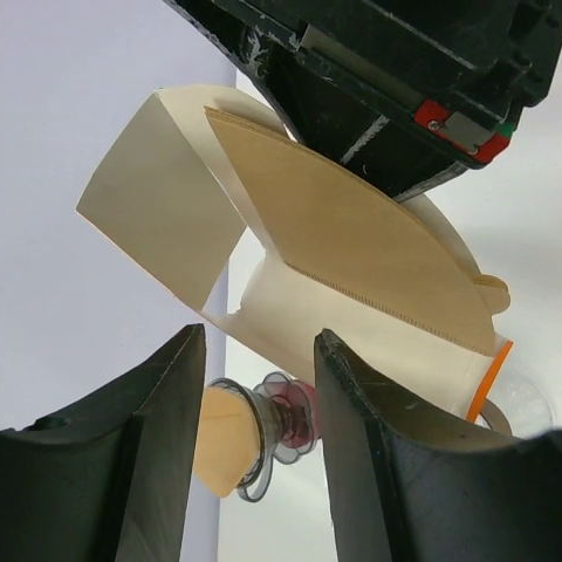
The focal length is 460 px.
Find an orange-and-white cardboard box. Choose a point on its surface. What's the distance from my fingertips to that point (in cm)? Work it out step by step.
Where the fingertips would meet: at (257, 340), depth ≈ 14.9 cm
Orange-and-white cardboard box: at (205, 164), depth ≈ 19.2 cm
Forward = object depth − fingertip depth = 19.2 − 14.9 = 4.3 cm
Right of the fingertips ≈ -2.1 cm
Down from the fingertips ≈ -6.8 cm
Total distance = √(forward² + right² + down²) = √(4.3² + (-2.1)² + (-6.8)²) = 8.3 cm
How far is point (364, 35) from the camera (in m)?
0.09
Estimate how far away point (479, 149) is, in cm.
9.8
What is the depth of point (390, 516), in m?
0.07
